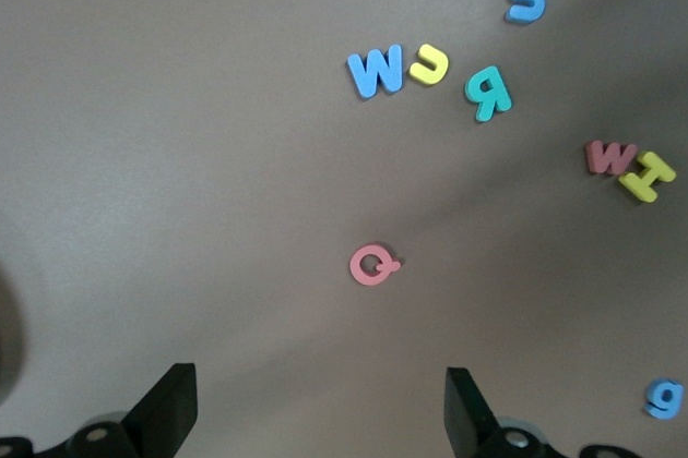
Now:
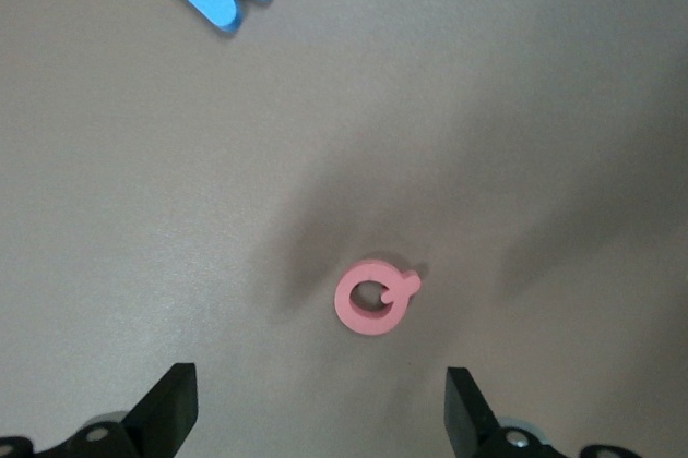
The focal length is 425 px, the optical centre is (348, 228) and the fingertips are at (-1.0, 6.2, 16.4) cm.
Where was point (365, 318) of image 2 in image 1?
[364, 274]
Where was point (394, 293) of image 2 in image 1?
[385, 267]
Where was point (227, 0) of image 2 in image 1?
[373, 85]
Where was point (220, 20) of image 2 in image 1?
[365, 93]
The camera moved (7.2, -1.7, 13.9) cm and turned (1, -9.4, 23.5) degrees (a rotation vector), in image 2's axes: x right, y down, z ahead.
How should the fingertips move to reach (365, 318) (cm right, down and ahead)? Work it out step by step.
In image 1: (364, 274)
Lens distortion: small
Without the rotation = (364, 274) rotated by (-1, 9.4, -23.5) degrees = (452, 258)
Shift in x = 452 - 365 = 87 px
Pixels from centre = 452 - 348 = 104 px
Depth = (focal length · move right - pixels from centre · move ahead) / shift = (425 · 7.2 - 104 · 13.9) / 87 = (3060 - 1445.6) / 87 = 1614.4 / 87 = 18.6 cm
Right of the camera = (x - centre x) · depth / focal length = (365 - 348) · 18.6 / 425 = 0.7 cm
Down from the camera = (y - centre y) · depth / focal length = (318 - 228) · 18.6 / 425 = 3.9 cm
Offset = (right, down, depth) - fingertips = (0.7, 3.9, 18.6) - (-1.0, 6.2, 16.4) = (1.7, -2.3, 2.2) cm
Would closing now pinch that exact spot? no
